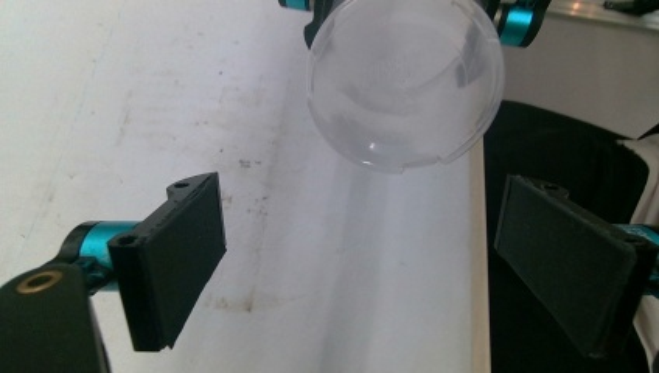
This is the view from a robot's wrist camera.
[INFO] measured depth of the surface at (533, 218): 8.9 centimetres
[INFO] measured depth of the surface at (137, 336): 7.3 centimetres
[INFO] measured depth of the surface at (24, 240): 22.5 centimetres
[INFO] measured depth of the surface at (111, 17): 29.0 centimetres
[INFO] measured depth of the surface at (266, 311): 21.2 centimetres
